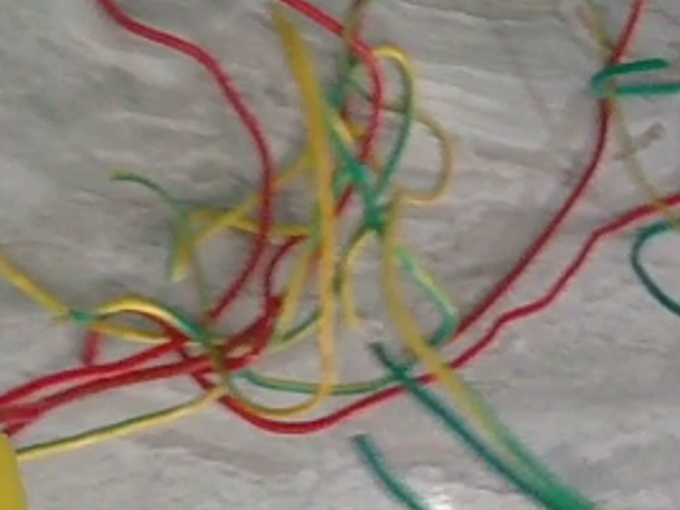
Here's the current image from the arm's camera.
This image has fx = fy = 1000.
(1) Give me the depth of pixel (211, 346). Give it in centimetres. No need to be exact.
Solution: ~27 centimetres
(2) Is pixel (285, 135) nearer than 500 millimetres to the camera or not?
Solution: yes
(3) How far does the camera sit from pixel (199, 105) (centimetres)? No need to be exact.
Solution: ~26 centimetres
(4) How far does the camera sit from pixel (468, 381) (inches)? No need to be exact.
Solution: ~12 inches
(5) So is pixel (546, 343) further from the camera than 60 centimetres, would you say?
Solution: no
